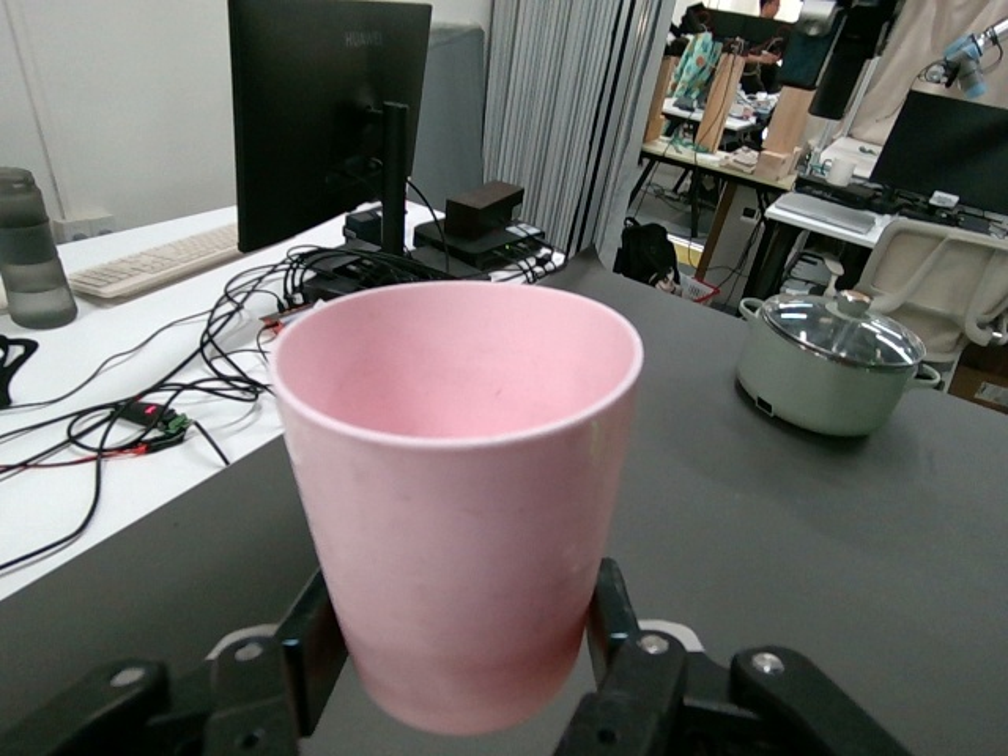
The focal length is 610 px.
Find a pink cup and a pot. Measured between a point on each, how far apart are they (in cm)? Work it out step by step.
Pink cup: at (457, 413), depth ≈ 16.0 cm
Pot: at (827, 366), depth ≈ 85.7 cm
Gap across the image ≈ 46.4 cm
Depth gap = 85.7 - 16.0 = 69.7 cm
Straight-line distance = √(gap across the image² + depth gap²) = √(46.4² + 69.7²) = 83.7 cm
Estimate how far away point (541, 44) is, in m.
2.301
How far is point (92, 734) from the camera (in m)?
0.092
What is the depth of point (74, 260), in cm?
105.1
